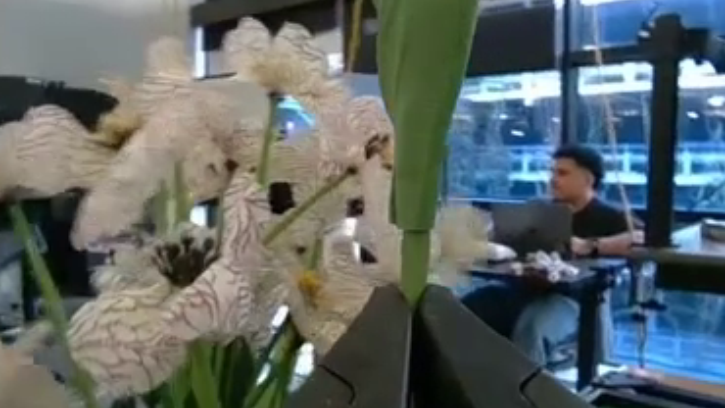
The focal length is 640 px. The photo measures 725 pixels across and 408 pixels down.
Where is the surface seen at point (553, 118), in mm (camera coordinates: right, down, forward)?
(1037, -463, 3471)

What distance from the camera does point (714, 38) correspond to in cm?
109.1

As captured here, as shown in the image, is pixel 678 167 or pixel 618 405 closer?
pixel 618 405

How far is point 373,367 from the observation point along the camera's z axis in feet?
0.24

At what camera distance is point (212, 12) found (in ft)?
15.73

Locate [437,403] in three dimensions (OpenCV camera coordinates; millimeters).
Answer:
(10, 26, 81)

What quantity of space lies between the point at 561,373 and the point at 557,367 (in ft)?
0.10

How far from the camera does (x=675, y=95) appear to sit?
1105mm

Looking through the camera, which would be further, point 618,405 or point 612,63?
point 612,63

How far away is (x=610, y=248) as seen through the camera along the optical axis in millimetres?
2386

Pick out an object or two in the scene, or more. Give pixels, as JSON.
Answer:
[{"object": "white flowers", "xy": [181, 271]}]

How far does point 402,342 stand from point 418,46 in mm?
47

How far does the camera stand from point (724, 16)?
3027 millimetres

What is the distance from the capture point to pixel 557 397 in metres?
0.07

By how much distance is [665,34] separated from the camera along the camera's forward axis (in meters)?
1.10

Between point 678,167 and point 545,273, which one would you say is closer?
point 678,167

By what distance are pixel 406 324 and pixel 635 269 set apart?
1.12 metres

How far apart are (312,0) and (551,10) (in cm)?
163.7
